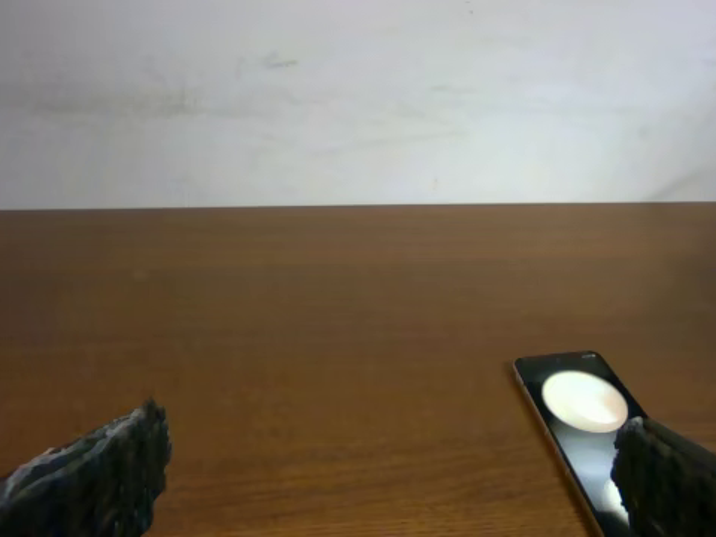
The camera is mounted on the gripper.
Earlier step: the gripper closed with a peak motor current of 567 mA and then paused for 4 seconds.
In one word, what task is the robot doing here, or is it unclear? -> Unclear
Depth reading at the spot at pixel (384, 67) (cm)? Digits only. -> 53.8
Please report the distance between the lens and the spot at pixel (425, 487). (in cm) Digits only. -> 27.2
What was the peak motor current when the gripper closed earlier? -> 567 mA
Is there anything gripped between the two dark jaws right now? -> No, there is nothing gripped between the jaws.
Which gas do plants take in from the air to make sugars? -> Carbon dioxide
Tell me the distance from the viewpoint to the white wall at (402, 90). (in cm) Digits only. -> 55.2
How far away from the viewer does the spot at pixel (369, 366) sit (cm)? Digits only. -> 36.2
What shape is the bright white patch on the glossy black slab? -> It is oval.
